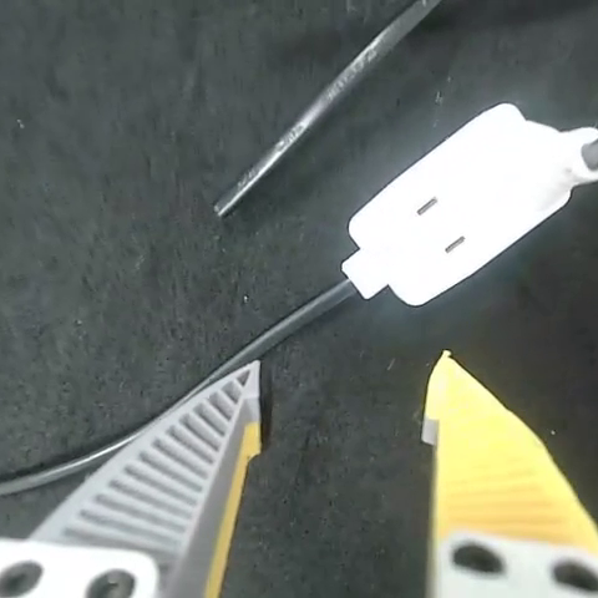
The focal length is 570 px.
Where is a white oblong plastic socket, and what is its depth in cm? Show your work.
Location: (459, 223)
Endpoints: (433, 149), (506, 248)
Span in pixels = sqrt((506 - 433)^2 + (248 - 149)^2) = 123 px
Actual span ≈ 3.0 cm
Depth = focal length * actual span / span in pixels = 570 * 3.0 / 123 = 13.9 cm
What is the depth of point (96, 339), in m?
0.159
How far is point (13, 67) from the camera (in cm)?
14.7
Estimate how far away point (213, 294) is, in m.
0.158
